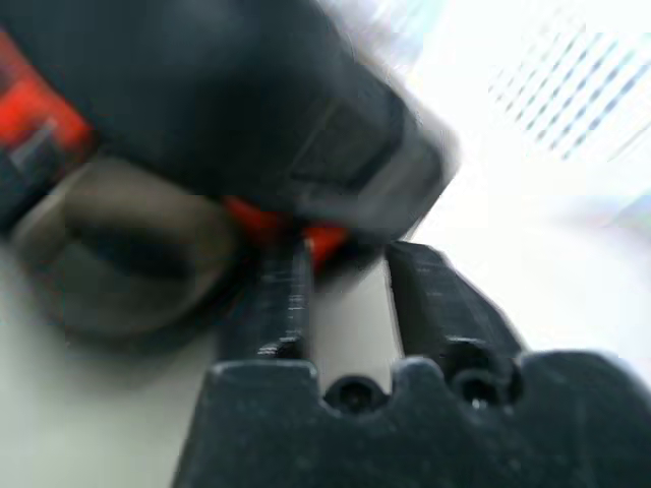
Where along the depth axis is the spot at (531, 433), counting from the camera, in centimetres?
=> 5.0
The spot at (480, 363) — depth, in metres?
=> 0.069
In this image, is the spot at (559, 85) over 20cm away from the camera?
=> yep
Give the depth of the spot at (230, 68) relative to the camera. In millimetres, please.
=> 83
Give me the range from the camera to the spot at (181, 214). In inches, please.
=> 4.4
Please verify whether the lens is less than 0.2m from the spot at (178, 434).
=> yep
